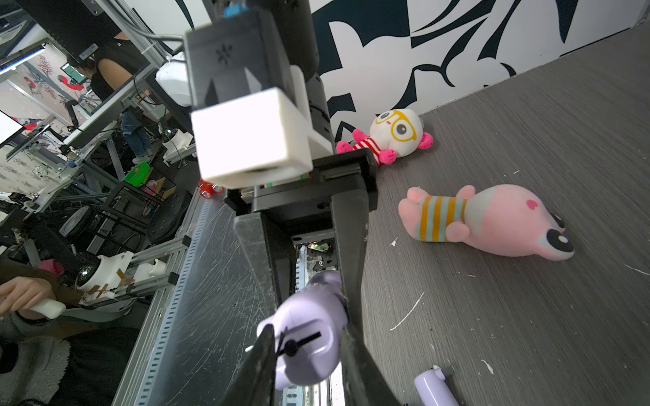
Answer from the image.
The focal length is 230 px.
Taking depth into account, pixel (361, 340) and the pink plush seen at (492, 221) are 0.32m apart.
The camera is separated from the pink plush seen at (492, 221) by 0.31m.
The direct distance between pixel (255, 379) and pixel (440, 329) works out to 0.36m.
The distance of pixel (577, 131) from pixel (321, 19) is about 0.53m.
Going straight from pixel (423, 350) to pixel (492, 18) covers 0.65m.
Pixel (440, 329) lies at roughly 0.34m from the camera.
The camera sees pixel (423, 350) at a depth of 0.33m.
